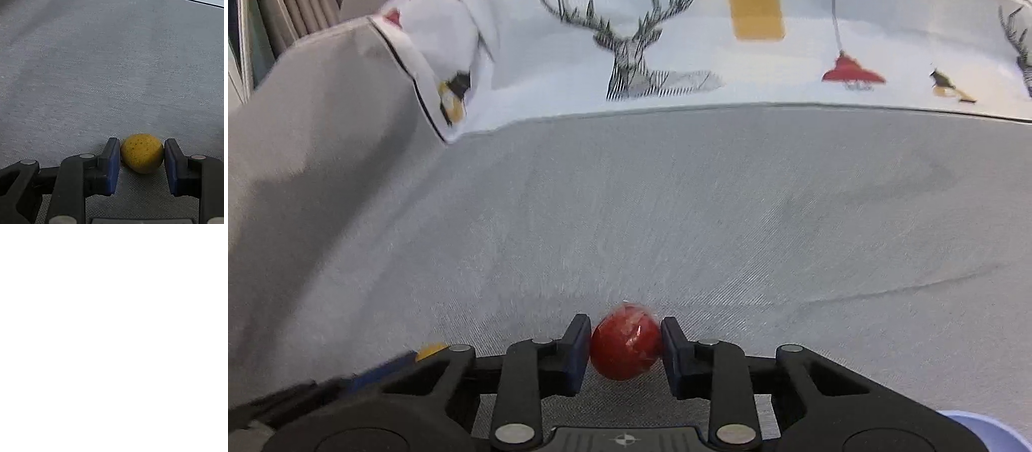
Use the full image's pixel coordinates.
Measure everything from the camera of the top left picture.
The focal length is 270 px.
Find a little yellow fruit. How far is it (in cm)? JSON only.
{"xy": [143, 154], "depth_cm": 14.2}
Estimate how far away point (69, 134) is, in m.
0.183
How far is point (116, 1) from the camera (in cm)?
33.7
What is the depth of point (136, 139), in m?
0.149
